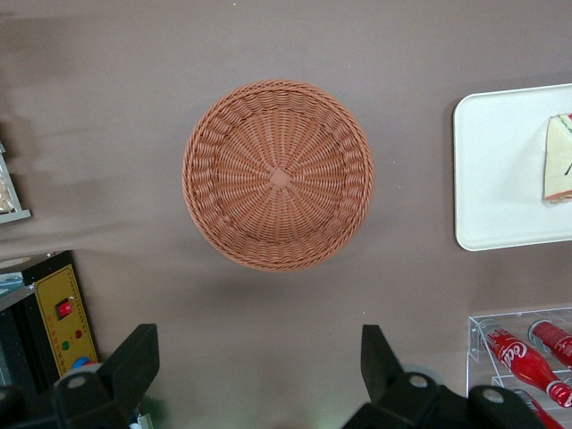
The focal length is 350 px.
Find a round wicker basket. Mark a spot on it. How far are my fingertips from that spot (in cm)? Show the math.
Where the fingertips would meet: at (262, 330), depth ~ 16.3 cm
Round wicker basket: at (279, 169), depth ~ 56.8 cm
Forward = object depth - fingertip depth = 56.8 - 16.3 = 40.5 cm
Right of the fingertips ~ -0.3 cm
Down from the fingertips ~ -13.4 cm
Distance = sqrt(forward**2 + right**2 + down**2) = sqrt(40.5**2 + (-0.3)**2 + (-13.4)**2) = 42.7 cm
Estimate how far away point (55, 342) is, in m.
0.52
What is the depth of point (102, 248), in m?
0.60
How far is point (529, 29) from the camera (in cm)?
55.1
